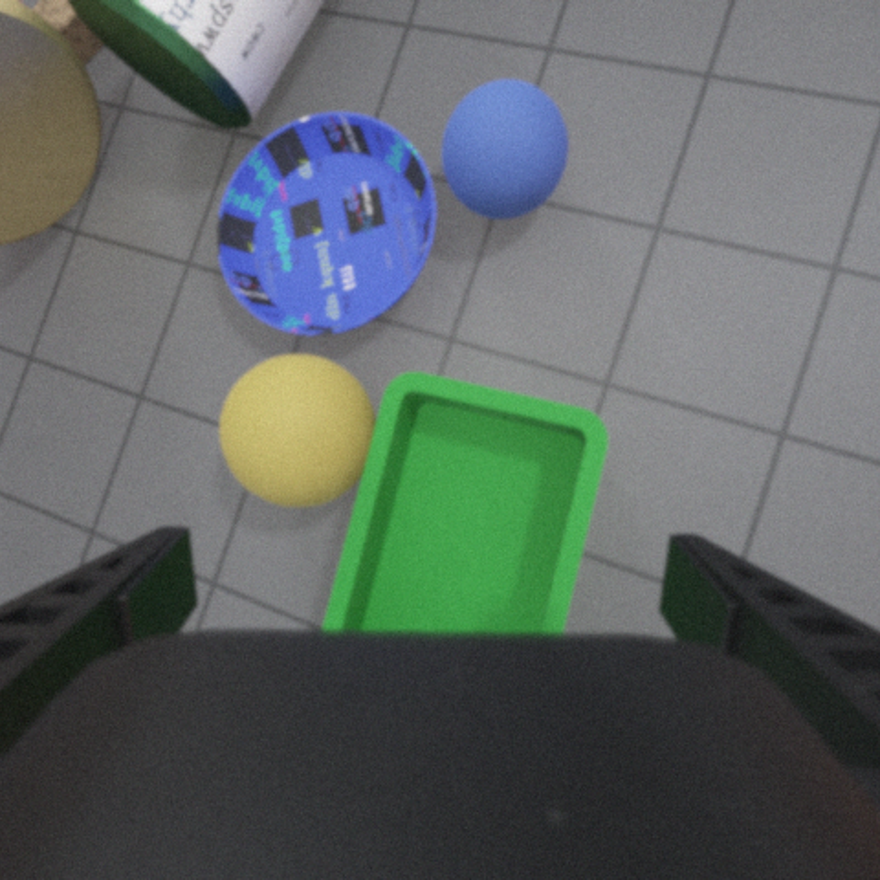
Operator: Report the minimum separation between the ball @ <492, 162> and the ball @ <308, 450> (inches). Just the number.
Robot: 2.6
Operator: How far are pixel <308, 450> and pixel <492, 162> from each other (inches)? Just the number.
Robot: 3.9
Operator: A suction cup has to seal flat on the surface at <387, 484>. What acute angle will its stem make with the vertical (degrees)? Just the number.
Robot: 89
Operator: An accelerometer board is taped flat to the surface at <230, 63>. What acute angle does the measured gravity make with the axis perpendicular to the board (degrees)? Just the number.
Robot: 78
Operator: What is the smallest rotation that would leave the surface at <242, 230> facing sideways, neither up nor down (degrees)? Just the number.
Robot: 27
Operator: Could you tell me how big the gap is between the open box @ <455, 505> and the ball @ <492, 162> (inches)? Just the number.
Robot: 2.2
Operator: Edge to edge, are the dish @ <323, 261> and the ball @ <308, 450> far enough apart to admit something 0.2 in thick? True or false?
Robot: True
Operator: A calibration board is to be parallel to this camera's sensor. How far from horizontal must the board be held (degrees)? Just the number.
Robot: 12
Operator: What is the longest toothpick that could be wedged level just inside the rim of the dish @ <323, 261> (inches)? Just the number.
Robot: 3.0
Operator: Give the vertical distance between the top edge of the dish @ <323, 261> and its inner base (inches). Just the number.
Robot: 0.5
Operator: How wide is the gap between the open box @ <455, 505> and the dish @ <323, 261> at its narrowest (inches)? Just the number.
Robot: 1.0
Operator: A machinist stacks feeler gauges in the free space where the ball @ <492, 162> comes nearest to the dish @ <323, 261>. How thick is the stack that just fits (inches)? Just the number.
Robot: 0.2
